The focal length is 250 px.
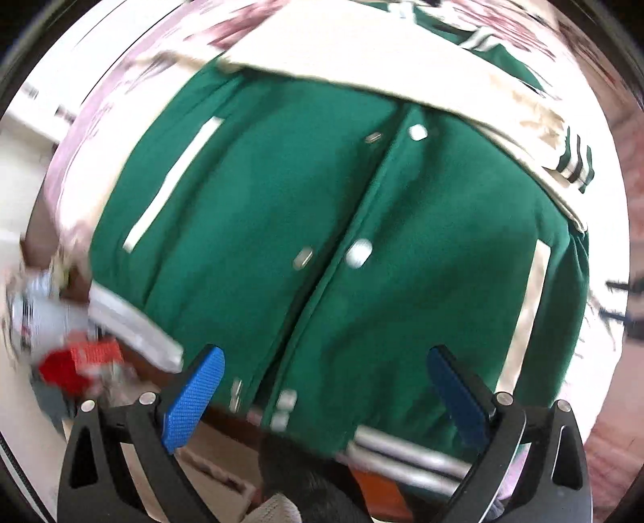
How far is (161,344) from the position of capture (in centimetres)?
17.1

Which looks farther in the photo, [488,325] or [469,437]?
[488,325]

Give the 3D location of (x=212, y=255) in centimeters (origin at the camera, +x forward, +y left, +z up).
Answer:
(18.8, 8.9, 0.6)

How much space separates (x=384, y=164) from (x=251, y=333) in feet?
0.550

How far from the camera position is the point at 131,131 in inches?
9.10

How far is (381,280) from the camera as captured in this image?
0.176 meters

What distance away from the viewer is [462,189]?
181 millimetres

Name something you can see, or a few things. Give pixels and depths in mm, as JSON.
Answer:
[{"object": "green varsity jacket", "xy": [322, 226], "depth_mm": 185}]

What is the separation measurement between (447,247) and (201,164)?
23.2cm

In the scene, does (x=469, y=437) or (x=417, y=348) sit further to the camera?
(x=417, y=348)

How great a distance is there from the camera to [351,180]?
0.627ft

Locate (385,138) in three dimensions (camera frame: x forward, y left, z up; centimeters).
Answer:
(19.4, -5.5, 10.8)

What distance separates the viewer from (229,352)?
17.0cm

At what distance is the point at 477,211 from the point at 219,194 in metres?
0.223

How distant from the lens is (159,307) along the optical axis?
17.8 centimetres

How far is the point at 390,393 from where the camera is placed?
157 millimetres

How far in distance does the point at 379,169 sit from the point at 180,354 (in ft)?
0.729
